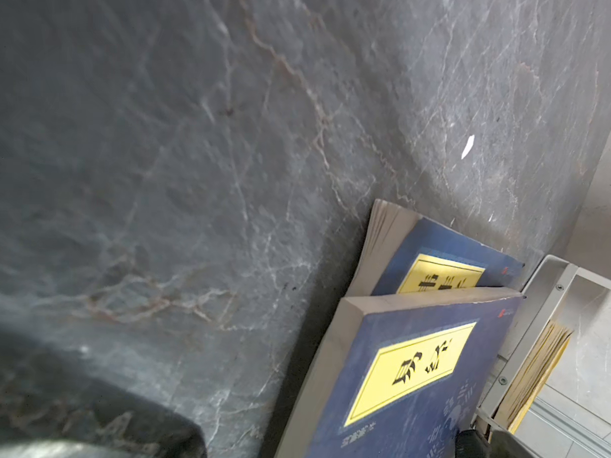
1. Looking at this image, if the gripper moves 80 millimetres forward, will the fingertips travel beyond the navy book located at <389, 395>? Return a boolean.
True
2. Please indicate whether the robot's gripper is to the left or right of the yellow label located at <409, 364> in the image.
left
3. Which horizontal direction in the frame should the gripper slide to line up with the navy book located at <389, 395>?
right
